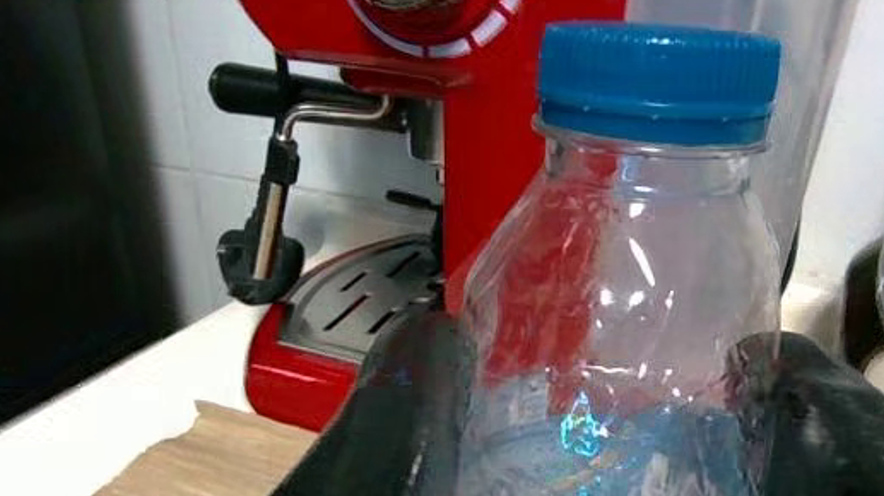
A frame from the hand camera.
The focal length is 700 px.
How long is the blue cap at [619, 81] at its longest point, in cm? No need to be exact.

roughly 3 cm

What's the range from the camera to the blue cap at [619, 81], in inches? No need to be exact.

roughly 3 in

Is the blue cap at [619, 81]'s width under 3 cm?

yes

